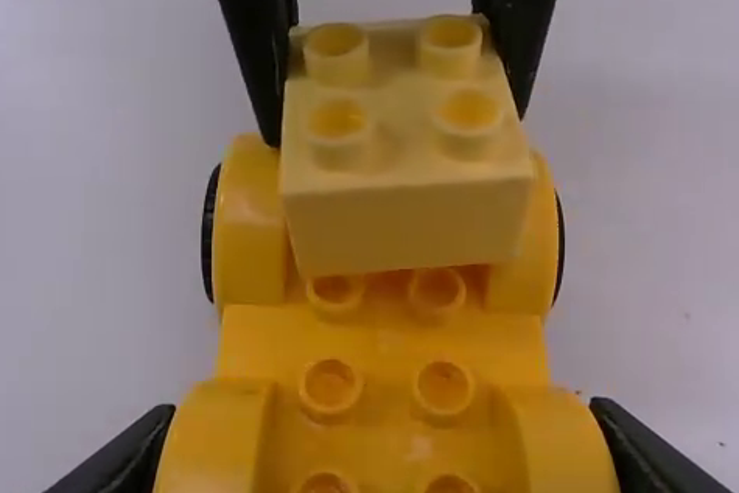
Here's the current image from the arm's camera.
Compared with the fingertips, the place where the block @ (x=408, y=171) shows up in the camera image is higher.
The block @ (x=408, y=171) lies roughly 43mm from the fingertips.
